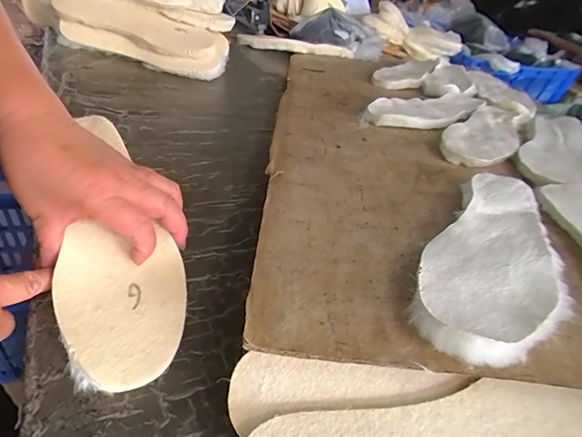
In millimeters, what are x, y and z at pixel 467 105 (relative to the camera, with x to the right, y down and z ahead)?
(323, -207, 672)

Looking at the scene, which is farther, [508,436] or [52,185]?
[52,185]

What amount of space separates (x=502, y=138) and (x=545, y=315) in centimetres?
36.6

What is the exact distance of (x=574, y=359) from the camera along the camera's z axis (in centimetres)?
25.0

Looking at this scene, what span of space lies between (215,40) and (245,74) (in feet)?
0.387

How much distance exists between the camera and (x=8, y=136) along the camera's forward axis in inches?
10.38

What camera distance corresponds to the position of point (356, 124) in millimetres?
566

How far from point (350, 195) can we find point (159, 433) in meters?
0.266

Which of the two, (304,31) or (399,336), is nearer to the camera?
(399,336)

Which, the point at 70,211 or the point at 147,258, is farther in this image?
the point at 147,258

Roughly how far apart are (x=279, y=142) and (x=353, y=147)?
10.0 cm

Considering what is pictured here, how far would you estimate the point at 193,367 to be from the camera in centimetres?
27.9

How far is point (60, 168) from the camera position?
0.863 ft

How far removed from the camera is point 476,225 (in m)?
0.334

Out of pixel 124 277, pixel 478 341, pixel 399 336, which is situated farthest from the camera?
pixel 124 277

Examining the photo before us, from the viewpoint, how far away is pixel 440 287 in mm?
264

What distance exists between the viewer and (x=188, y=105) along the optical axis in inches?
23.57

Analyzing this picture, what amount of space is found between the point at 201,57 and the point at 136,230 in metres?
0.488

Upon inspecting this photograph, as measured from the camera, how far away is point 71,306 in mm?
272

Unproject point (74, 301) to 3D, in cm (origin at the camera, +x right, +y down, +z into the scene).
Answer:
(-16.2, 6.2, 27.5)

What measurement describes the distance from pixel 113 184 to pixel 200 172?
7.93 inches

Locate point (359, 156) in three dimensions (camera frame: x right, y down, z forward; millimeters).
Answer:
(89, -81, 474)

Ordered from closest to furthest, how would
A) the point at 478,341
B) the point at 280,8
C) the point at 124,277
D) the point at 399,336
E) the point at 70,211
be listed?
the point at 478,341, the point at 399,336, the point at 70,211, the point at 124,277, the point at 280,8
